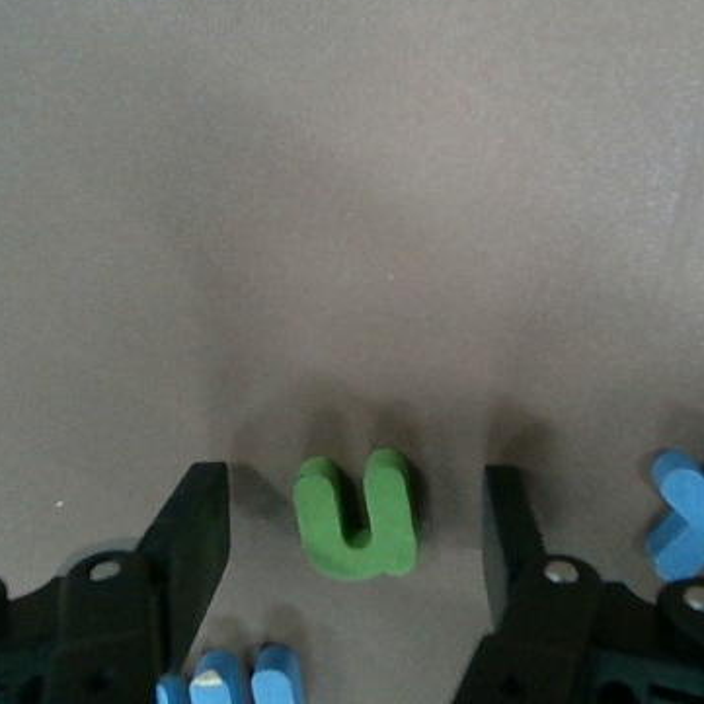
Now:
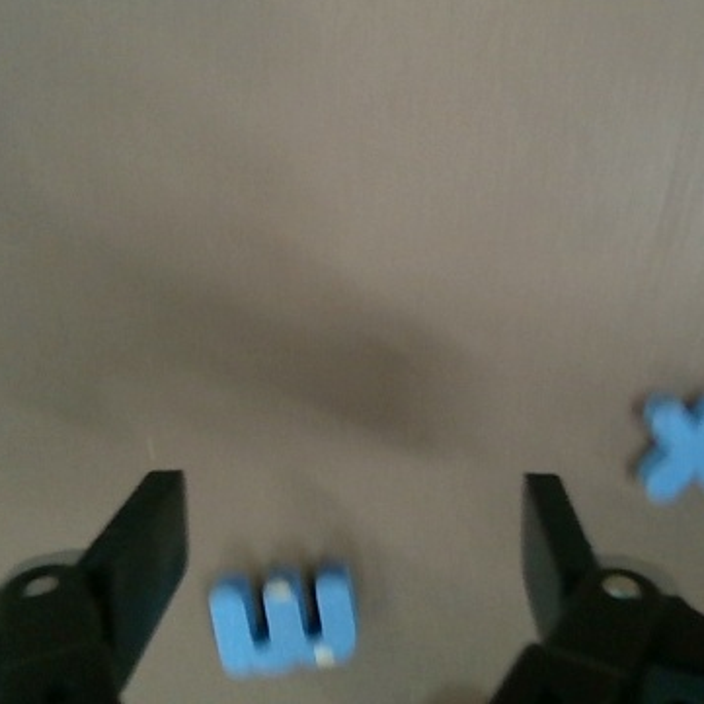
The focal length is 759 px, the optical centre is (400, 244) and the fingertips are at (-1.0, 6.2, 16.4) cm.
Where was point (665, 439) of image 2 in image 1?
[680, 504]
